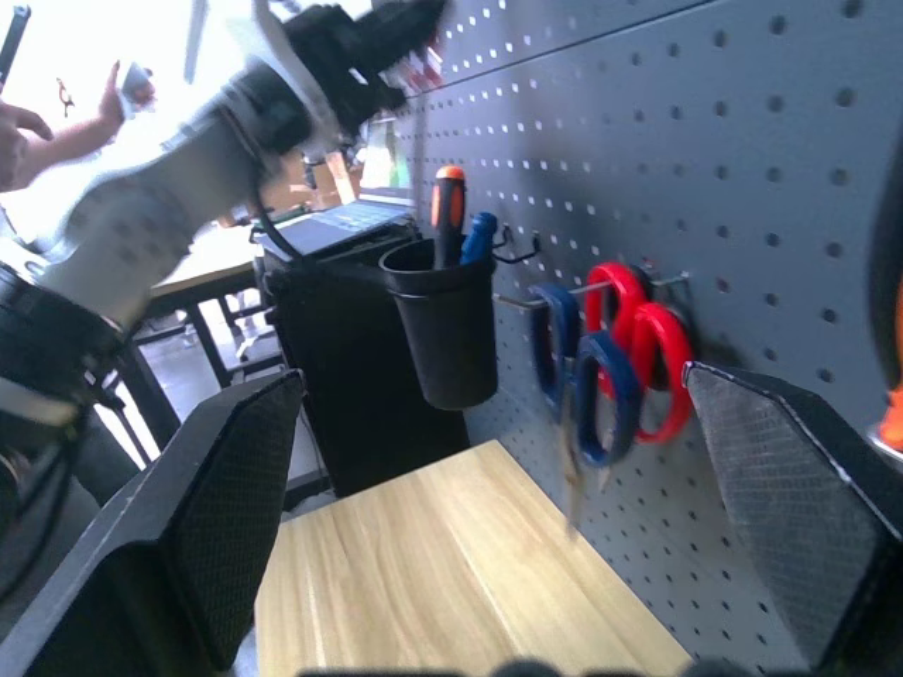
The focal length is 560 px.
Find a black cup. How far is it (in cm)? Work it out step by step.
Location: (443, 303)
Endpoints: (406, 336), (491, 307)
Span in pixels = √((491 - 406)² + (336 - 307)²) = 90 px
Actual span ≈ 6.3 cm
Depth = focal length · actual span / span in pixels = 560 · 6.3 / 90 = 39.2 cm
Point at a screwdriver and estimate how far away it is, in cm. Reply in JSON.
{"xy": [449, 189], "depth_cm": 37.2}
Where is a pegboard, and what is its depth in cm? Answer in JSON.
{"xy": [707, 140], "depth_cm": 21.6}
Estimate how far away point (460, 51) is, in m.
0.41
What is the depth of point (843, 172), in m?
0.17
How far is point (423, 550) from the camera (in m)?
0.51
